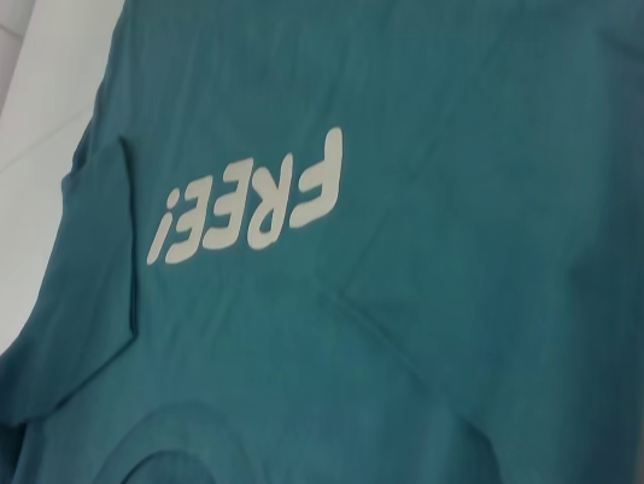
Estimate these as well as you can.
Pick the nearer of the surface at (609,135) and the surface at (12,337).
the surface at (609,135)

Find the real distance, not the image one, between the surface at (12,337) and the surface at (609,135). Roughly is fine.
55 centimeters

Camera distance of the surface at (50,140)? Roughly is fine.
75 centimeters

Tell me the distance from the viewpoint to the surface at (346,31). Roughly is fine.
39 centimeters

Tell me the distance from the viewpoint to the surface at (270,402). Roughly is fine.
33 centimeters

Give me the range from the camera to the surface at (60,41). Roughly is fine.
85 centimeters

